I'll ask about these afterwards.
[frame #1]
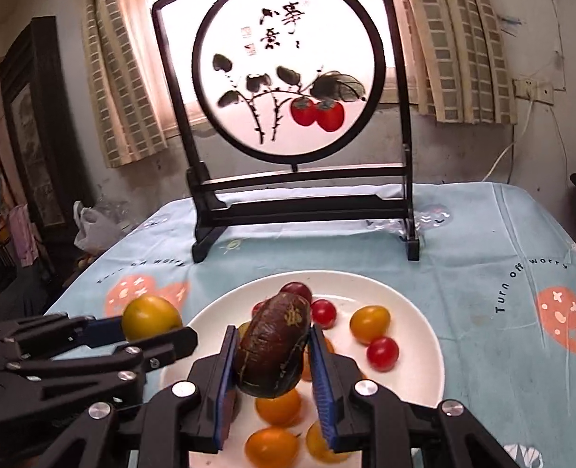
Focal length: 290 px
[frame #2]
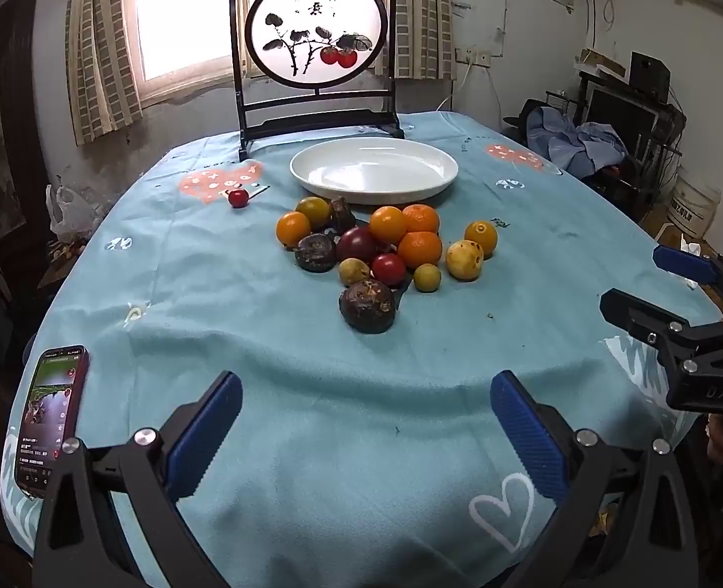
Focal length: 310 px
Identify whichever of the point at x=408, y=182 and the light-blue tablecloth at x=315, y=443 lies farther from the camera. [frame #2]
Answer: point at x=408, y=182
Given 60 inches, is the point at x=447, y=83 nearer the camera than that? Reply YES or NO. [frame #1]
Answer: YES
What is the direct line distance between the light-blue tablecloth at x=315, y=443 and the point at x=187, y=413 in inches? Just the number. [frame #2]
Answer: 4.5
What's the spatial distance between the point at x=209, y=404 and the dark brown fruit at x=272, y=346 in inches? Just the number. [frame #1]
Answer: 1.3
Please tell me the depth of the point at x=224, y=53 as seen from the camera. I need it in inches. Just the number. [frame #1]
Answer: 14.8
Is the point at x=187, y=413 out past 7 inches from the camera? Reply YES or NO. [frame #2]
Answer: NO
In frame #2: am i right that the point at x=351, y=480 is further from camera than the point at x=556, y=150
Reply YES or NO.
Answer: NO
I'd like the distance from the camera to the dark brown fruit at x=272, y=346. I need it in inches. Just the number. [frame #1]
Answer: 3.8
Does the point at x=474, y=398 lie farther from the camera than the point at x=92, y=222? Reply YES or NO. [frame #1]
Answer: NO
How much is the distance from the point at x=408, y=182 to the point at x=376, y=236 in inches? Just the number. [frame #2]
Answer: 7.6
